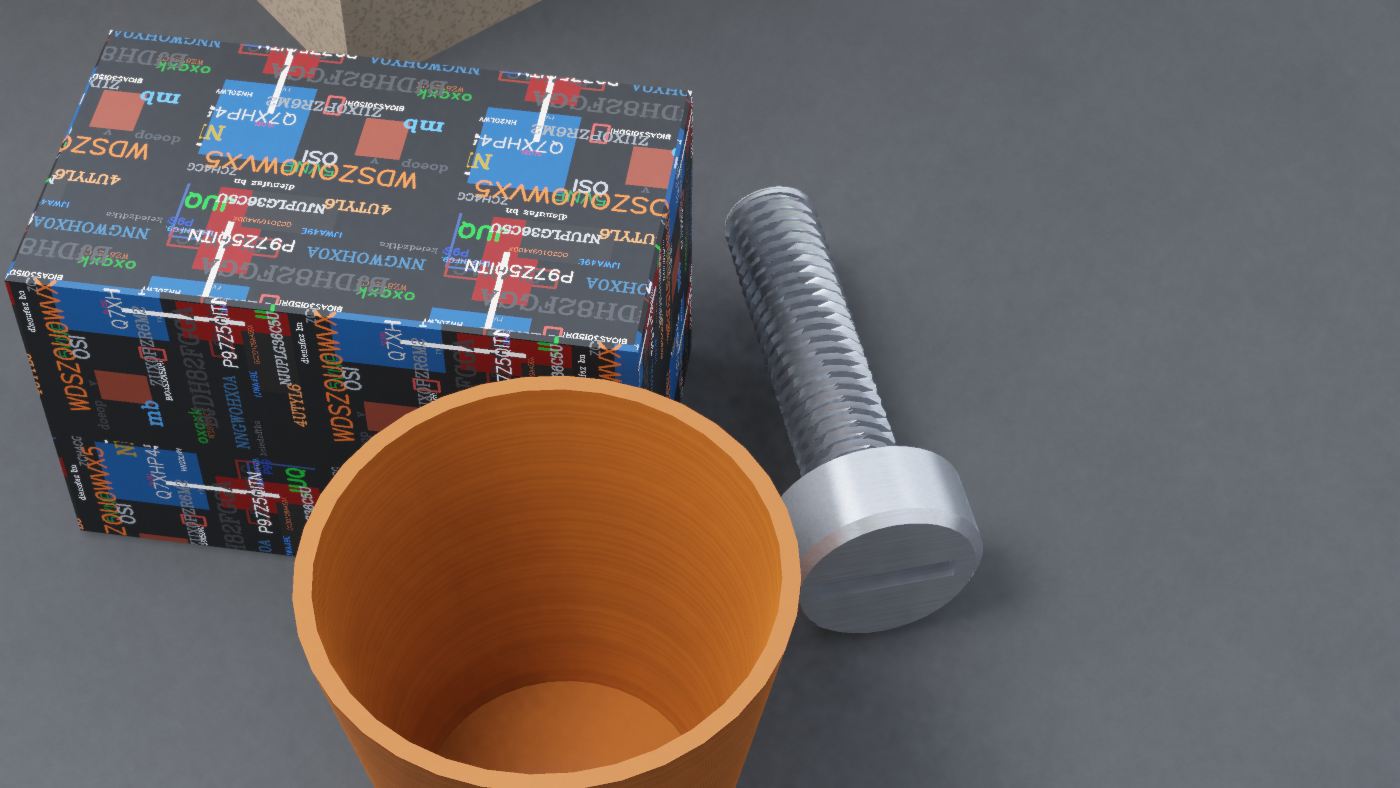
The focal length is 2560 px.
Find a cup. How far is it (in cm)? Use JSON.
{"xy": [548, 592], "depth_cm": 46.5}
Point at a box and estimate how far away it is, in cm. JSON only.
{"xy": [331, 267], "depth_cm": 45.0}
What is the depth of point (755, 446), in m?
0.52
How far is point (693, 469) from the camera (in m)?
0.43
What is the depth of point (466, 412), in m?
0.43
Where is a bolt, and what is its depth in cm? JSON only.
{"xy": [855, 483], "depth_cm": 46.9}
